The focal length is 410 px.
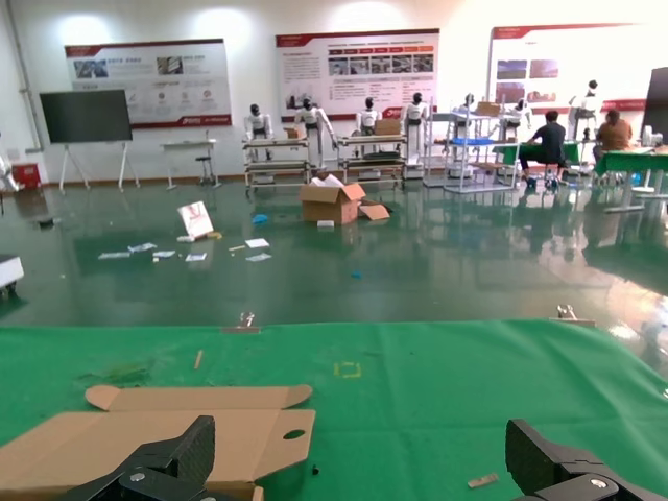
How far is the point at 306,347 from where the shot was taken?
2.244 feet

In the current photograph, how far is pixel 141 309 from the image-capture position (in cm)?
279.8

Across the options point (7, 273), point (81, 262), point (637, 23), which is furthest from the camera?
point (637, 23)

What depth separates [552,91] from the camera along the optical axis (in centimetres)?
613.4

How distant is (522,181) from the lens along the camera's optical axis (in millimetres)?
6971

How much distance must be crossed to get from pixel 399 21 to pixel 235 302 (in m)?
5.471

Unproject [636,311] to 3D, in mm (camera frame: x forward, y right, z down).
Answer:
(2616, 1939, 378)

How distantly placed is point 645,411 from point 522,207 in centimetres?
563.4

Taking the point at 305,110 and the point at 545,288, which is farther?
the point at 305,110

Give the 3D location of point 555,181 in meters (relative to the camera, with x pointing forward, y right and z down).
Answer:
(6.520, 3.523, -1.157)

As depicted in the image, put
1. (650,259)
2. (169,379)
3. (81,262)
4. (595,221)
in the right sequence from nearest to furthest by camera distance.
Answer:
(169,379), (650,259), (81,262), (595,221)

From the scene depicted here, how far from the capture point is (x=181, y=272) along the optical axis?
11.406 ft

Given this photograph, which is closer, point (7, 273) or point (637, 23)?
point (7, 273)

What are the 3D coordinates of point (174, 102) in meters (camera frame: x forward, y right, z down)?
(6.404, -2.543, -2.369)

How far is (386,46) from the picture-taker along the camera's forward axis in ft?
21.216

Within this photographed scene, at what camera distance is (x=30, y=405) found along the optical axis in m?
0.557

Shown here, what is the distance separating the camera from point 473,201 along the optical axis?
6.008 metres

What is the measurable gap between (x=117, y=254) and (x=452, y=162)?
18.137 ft

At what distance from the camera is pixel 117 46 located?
6.027m

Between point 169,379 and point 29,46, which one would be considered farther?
point 29,46

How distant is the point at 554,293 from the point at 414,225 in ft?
6.799

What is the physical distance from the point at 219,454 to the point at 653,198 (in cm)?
685.2

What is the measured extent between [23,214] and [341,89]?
5.042m
